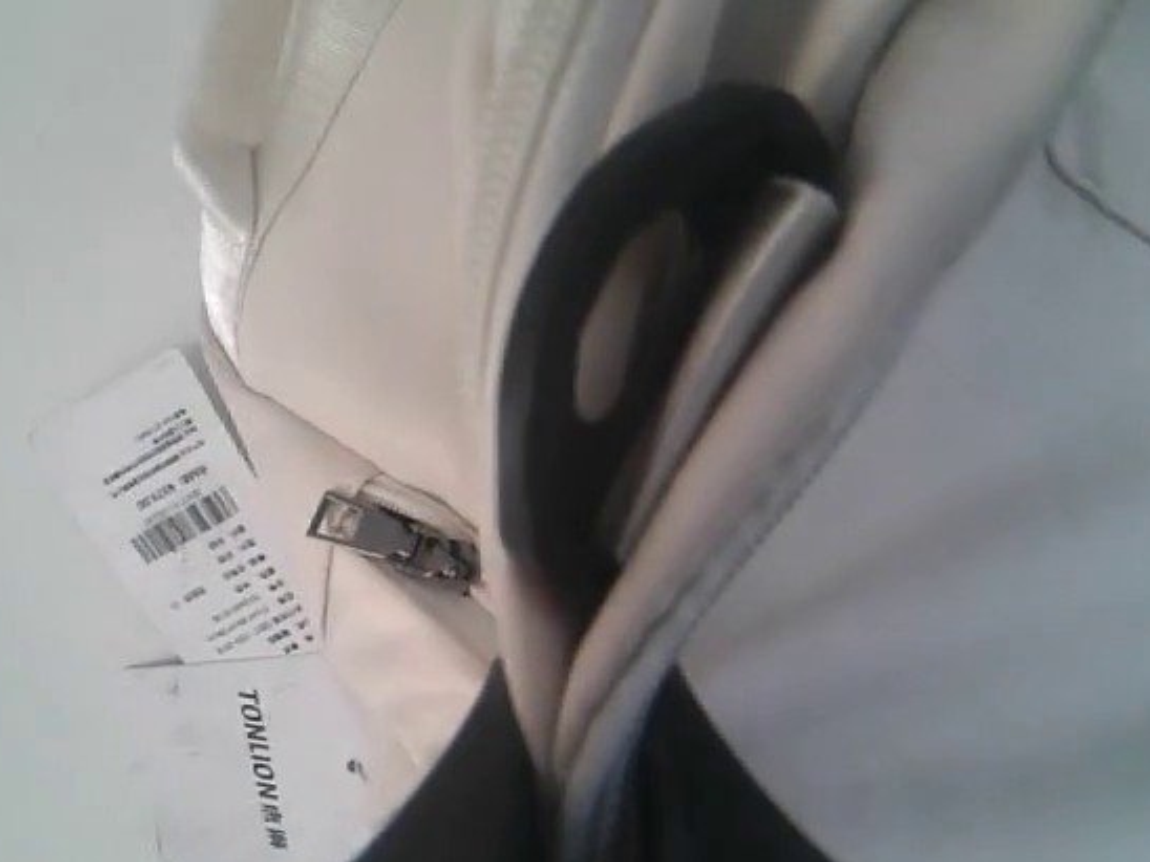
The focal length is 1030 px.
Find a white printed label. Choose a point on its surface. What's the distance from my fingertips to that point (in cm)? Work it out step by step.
Where the fingertips would meet: at (583, 731), depth ≈ 12.0 cm
White printed label: at (145, 462), depth ≈ 28.7 cm
Ahead = object depth - fingertip depth = 28.7 - 12.0 = 16.7 cm
Right of the fingertips ≈ -11.9 cm
Down from the fingertips ≈ -3.0 cm
Total distance = √(ahead² + right² + down²) = √(16.7² + (-11.9)² + (-3.0)²) = 20.7 cm
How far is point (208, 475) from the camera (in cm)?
28.9
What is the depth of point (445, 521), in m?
0.268
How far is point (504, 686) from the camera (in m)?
0.105
